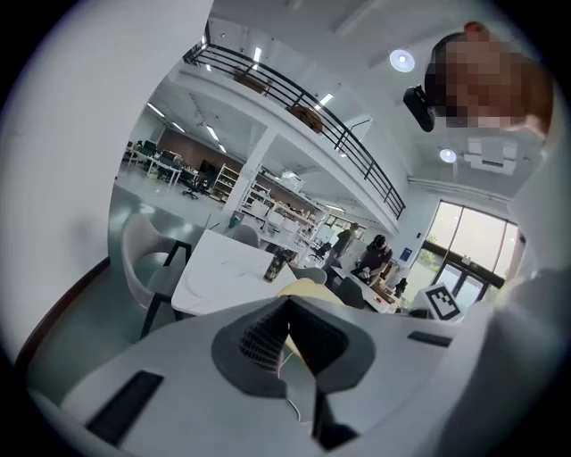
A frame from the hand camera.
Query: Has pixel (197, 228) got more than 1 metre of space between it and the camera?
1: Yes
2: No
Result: 1
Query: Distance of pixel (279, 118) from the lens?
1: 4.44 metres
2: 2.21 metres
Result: 2
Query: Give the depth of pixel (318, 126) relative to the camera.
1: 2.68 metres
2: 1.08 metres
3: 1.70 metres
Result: 1
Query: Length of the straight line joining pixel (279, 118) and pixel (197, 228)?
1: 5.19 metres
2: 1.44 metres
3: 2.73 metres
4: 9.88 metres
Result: 3
